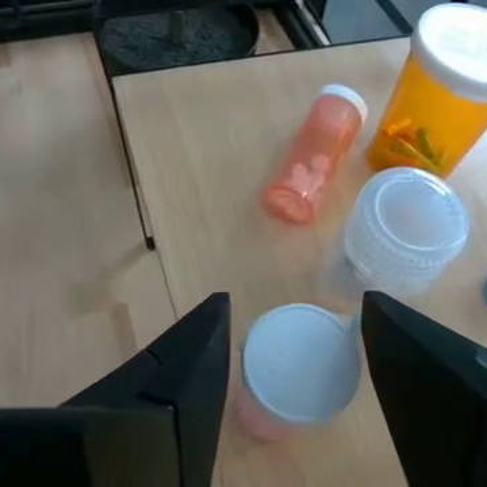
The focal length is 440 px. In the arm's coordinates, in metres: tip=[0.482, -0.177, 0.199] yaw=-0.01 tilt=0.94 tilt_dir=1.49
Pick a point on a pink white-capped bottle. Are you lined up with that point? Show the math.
Pink white-capped bottle: at (298, 376)
Going straight down, the gripper lands at: (307, 314)
Error right in the picture ~ -0.005 m
Error up in the picture ~ -0.019 m
Picture right, in the arm's axes = (cos(yaw), sin(yaw)) = (cos(-0.01), sin(-0.01)) = (1.000, -0.010)
Picture up, in the arm's axes = (-sin(yaw), cos(yaw)) = (0.010, 1.000)
Move = error right * picture right + error up * picture up = -0.005 * (1.000, -0.010) + (-0.019) * (0.010, 1.000) = (-0.005, -0.019) m
Target = tip + move = (0.482, -0.177) + (-0.005, -0.019) = (0.477, -0.196) m
Distance to move = sqrt((-0.005)**2 + (-0.019)**2) = 0.01965 m
Lined up (within 0.02 m)? 0.01965 < 0.02, so yes
